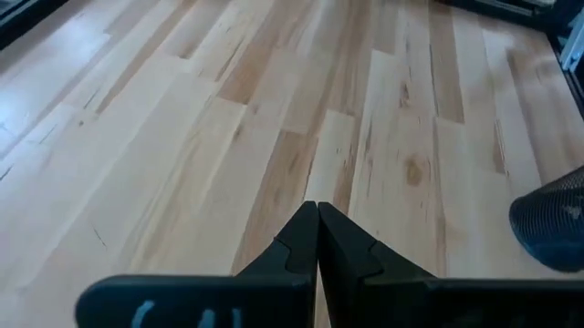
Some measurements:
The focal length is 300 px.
Say the depth of pixel x=484, y=80.
A: 43.1 centimetres
B: 93.8 centimetres
C: 19.8 centimetres

A

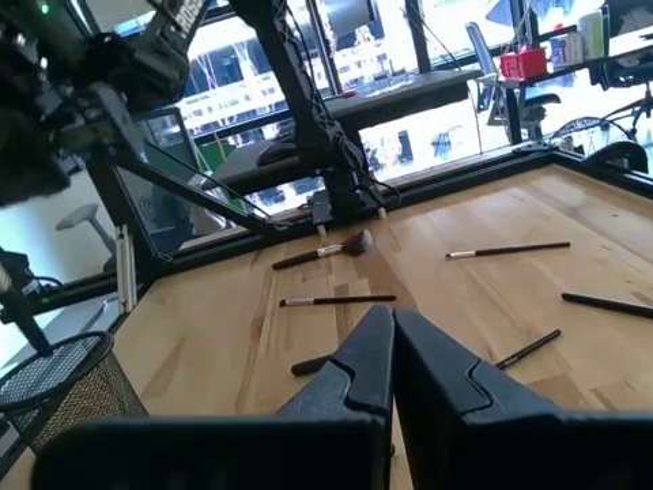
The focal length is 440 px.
Say the depth of pixel x=109, y=309.
A: 148.0 centimetres
B: 211.0 centimetres
C: 103.9 centimetres
D: 72.9 centimetres

D

